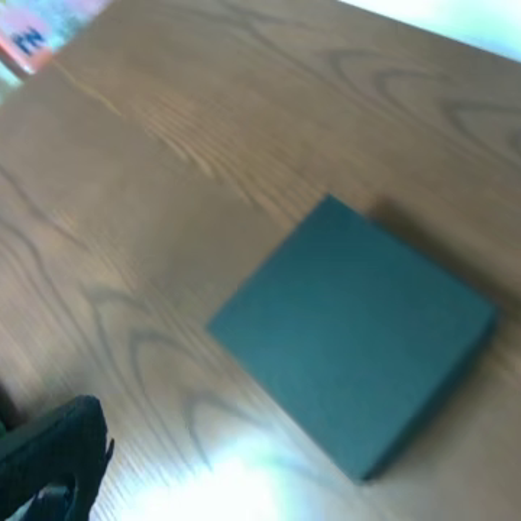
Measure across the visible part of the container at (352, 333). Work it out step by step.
True span ≈ 18.3 cm
Opposite edges: (285, 408), (426, 255)
Apparent span = √((426 − 285)² + (408 − 255)²) = 208 px
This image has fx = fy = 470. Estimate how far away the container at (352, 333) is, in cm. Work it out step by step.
Depth = focal length × true span ÷ apparent span = 470 × 18.3 ÷ 208 = 41.4 cm
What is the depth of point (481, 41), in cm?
62.5
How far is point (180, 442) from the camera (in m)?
0.496
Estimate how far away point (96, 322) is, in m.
0.588
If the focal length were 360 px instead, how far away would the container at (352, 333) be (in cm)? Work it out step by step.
Depth = focal length × true span ÷ apparent span = 360 × 18.3 ÷ 208 = 31.7 cm
